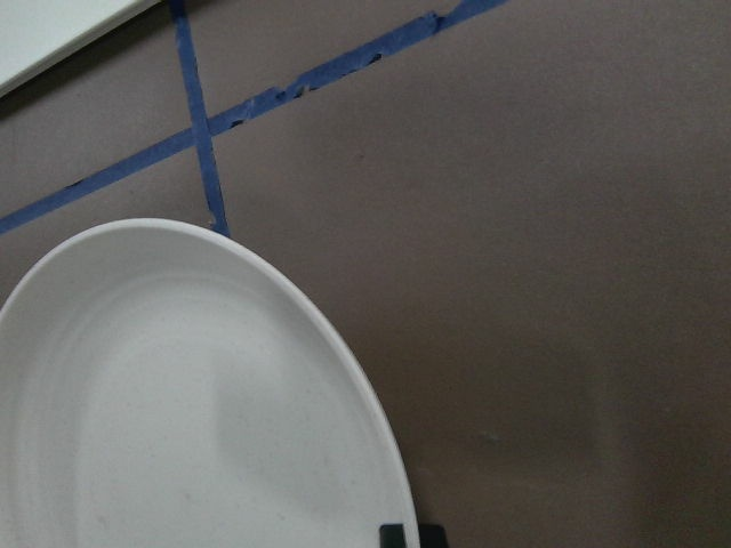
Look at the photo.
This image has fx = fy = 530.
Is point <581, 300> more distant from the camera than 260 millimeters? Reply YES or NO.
NO
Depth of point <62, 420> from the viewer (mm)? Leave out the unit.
231
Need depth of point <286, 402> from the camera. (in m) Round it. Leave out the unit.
0.20
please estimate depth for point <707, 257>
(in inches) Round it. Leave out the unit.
7
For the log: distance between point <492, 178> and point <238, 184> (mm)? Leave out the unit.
121
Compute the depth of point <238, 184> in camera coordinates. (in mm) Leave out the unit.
254
